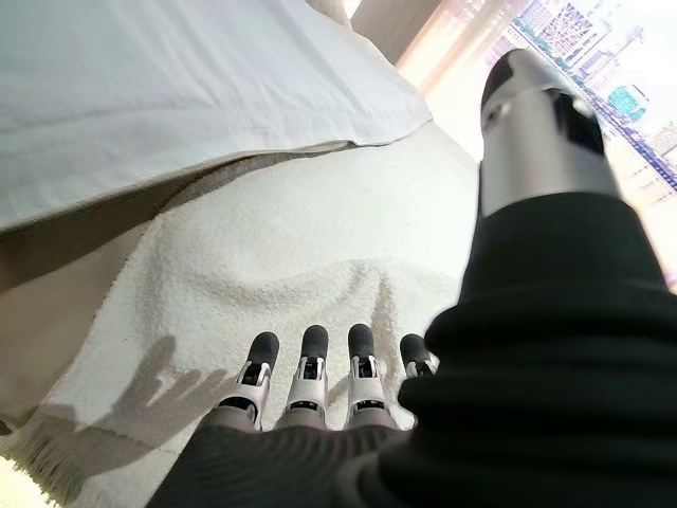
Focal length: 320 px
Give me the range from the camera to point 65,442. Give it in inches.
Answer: Point 65,442 sits about 10.8 in away.
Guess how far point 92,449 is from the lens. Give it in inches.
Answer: Close to 10.8 in.
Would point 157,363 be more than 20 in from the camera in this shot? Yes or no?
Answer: no
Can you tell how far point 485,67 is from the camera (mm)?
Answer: Estimated at 1684 mm.
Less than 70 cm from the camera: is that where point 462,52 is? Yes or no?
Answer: no
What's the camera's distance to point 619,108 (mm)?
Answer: Approximately 1426 mm.
